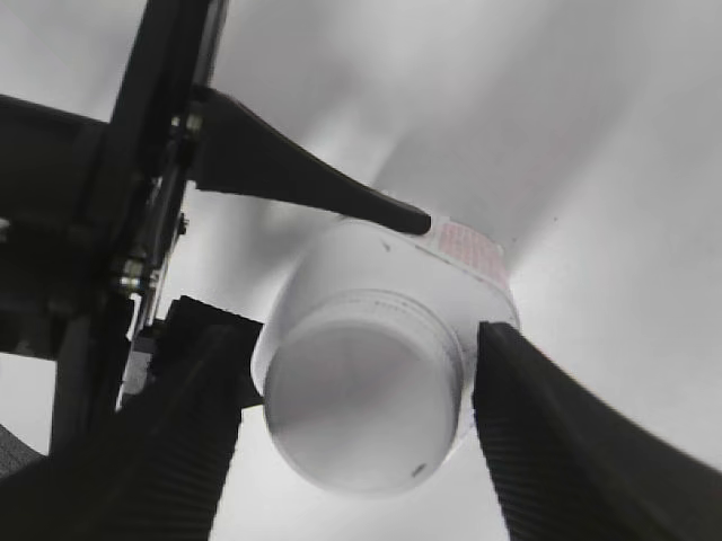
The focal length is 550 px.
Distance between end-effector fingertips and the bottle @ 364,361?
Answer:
I estimate 1.6 cm.
